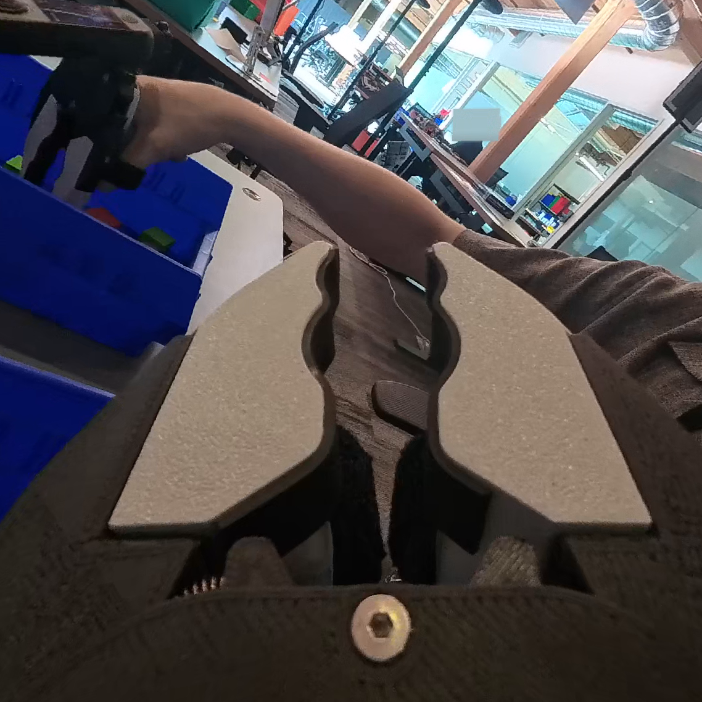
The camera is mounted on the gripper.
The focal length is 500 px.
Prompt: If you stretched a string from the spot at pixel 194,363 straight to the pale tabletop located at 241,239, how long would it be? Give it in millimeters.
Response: 638 mm

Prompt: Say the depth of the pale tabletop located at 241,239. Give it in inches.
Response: 27.4 in

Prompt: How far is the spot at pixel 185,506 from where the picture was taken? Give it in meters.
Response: 0.070 m

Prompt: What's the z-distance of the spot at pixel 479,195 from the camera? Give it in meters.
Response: 2.924 m

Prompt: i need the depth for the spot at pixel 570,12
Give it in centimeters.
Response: 366.0 cm

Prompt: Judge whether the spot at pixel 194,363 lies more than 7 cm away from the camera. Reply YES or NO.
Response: YES

